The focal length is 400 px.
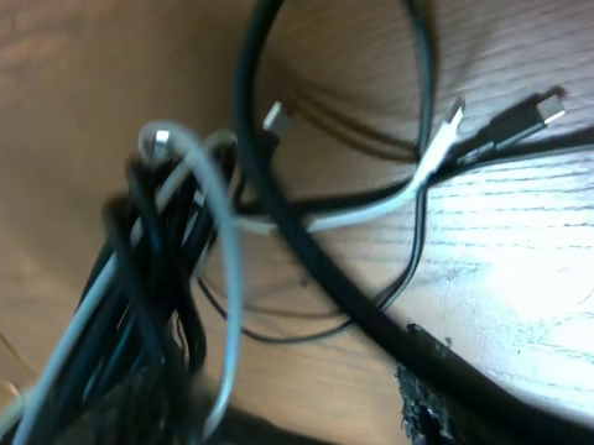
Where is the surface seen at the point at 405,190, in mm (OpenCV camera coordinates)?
(52, -15, 195)

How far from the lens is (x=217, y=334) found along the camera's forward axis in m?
0.358

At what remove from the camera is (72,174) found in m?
0.326

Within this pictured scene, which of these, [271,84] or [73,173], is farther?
[73,173]

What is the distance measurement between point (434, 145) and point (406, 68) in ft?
0.116

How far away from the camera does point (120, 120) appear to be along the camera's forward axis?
0.262 m

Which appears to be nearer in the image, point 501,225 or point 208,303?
point 501,225

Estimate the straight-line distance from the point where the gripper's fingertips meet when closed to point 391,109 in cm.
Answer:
12.5

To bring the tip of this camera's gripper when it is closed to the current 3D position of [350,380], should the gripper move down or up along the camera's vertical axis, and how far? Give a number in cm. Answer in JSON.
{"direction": "down", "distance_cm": 8.3}

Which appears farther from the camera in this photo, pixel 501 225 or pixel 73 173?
pixel 73 173

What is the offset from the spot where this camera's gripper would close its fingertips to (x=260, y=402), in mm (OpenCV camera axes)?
(-32, 141, 296)

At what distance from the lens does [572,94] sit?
0.144m

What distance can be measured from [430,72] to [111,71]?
18.8cm

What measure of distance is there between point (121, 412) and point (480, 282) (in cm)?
18.4

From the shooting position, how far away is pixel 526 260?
0.610 ft

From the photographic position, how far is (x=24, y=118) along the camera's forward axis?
1.032 feet

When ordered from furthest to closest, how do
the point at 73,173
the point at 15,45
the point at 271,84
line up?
the point at 73,173
the point at 15,45
the point at 271,84

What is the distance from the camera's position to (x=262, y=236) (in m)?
0.260

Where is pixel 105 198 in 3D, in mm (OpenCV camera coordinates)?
(-156, -20, 321)

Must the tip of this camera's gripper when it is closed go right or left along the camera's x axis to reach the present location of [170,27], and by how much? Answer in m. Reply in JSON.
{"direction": "left", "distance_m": 0.063}

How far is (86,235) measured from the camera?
0.372 metres

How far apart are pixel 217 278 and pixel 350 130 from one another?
0.560 feet

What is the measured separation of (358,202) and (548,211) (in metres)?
0.084

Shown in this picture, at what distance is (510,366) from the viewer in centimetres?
22.3

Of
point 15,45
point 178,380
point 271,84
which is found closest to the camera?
point 178,380

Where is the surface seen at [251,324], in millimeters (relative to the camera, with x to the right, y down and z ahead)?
(-36, 82, 322)

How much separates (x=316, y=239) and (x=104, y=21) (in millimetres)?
174
